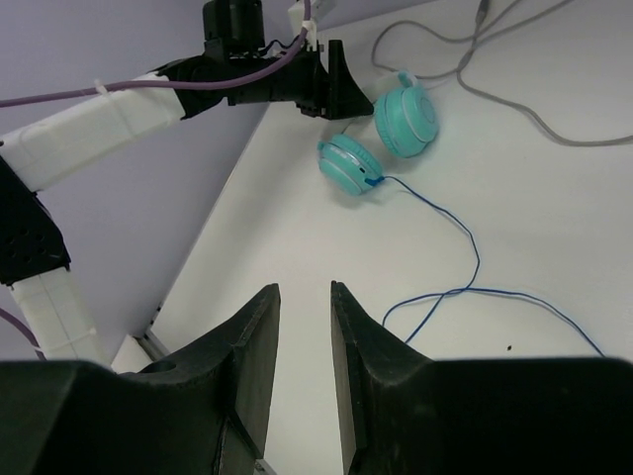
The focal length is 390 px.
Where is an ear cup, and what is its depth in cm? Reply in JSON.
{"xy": [348, 163], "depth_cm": 47.9}
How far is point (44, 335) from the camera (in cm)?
40.9
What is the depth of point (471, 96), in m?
0.483
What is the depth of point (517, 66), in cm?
45.6
